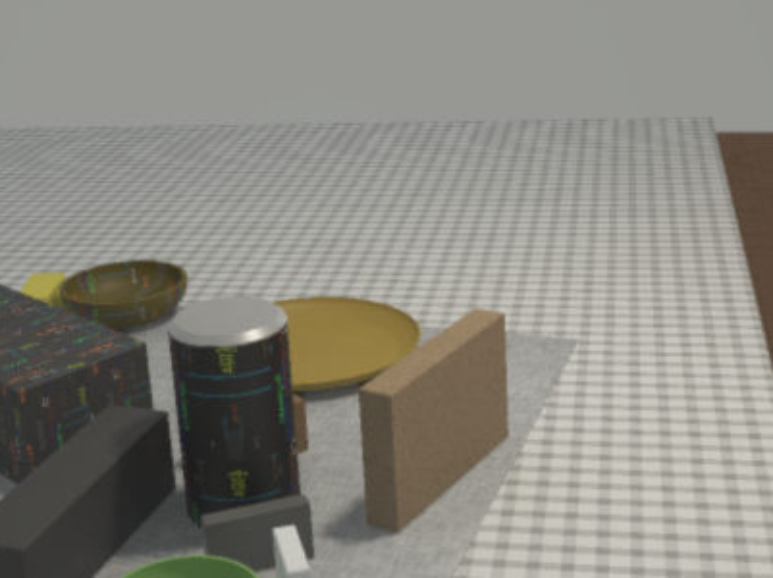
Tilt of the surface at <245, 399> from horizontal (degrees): 90 deg
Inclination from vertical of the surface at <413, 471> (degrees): 0 deg
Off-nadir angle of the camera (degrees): 70 deg
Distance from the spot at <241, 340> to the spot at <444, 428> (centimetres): 13.9 cm
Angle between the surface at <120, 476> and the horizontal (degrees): 90 deg
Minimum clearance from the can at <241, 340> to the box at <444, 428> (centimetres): 4.0 cm
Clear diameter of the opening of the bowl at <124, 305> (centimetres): 9.4 cm
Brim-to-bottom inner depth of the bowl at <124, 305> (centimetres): 2.7 cm
